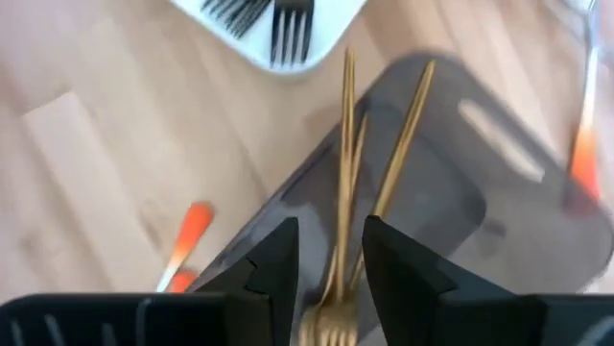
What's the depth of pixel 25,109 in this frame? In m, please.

~0.213 m

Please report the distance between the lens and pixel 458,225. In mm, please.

~224 mm

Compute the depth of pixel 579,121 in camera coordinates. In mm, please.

~217 mm

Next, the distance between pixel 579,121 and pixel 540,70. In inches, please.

~1.8 in

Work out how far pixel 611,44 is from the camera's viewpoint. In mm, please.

~212 mm

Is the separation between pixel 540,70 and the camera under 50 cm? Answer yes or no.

yes

